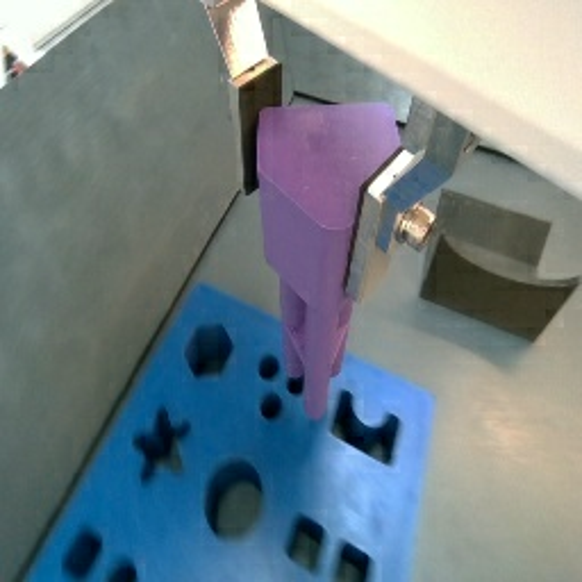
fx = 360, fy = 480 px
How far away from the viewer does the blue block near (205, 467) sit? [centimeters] 26.8 centimeters or so.
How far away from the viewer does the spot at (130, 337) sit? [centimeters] 35.7 centimeters or so.
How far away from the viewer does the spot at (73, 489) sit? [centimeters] 30.6 centimeters or so.
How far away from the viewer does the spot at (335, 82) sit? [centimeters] 56.5 centimeters or so.
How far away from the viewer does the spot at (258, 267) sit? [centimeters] 42.2 centimeters or so.
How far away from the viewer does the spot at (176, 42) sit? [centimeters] 42.7 centimeters or so.
